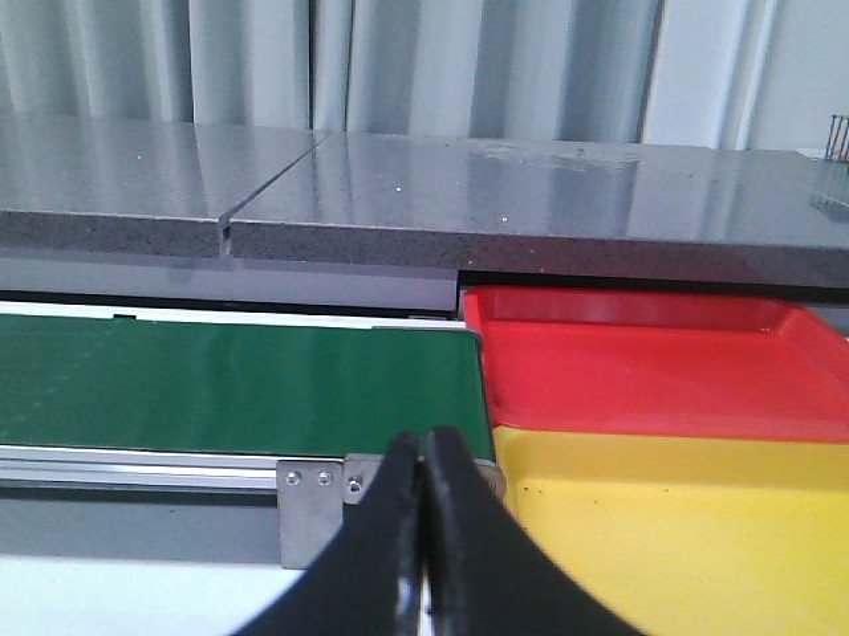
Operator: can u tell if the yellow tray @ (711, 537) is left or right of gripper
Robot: right
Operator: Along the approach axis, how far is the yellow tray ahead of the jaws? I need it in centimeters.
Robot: 21.0
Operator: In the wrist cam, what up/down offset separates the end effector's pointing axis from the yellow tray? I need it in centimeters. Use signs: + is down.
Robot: 18.8
